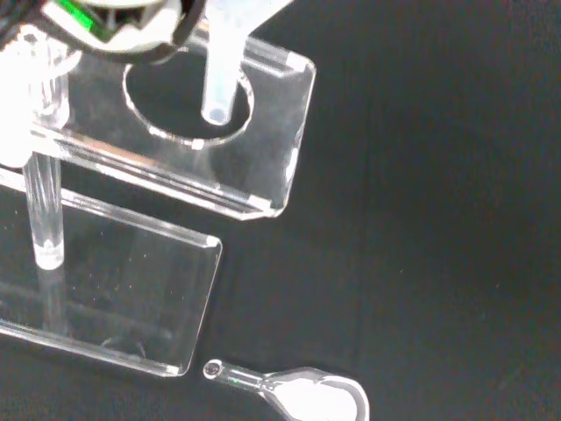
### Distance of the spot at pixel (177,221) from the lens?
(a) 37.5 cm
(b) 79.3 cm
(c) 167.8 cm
(a)

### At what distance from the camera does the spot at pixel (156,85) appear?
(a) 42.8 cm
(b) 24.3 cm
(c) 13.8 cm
(a)

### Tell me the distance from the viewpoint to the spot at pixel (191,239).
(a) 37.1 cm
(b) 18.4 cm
(a)

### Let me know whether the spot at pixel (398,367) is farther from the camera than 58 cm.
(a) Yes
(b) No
(b)

